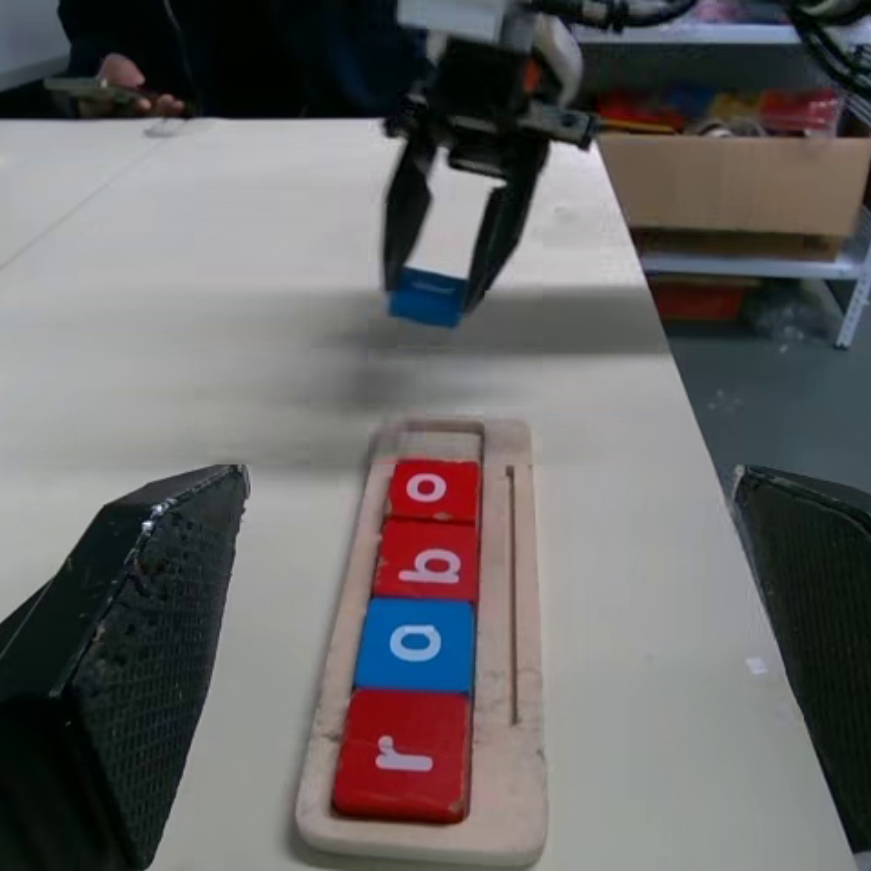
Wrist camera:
the red block at column 403, row 763 grasp width (millimetres): 32
the red block at column 403, row 763 depth from viewpoint (millimetres): 174
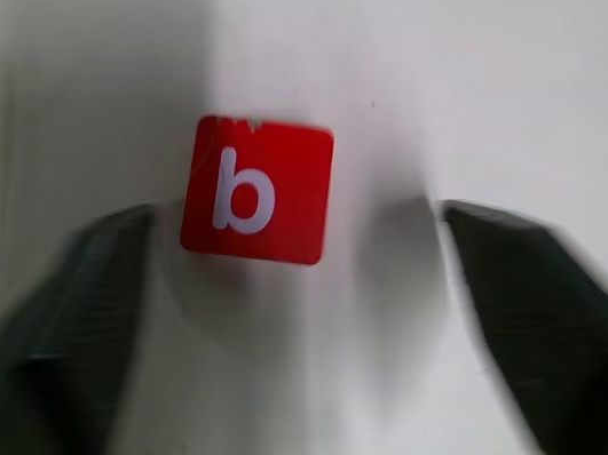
the red block at column 260, row 174 depth from viewpoint (millimetres): 98
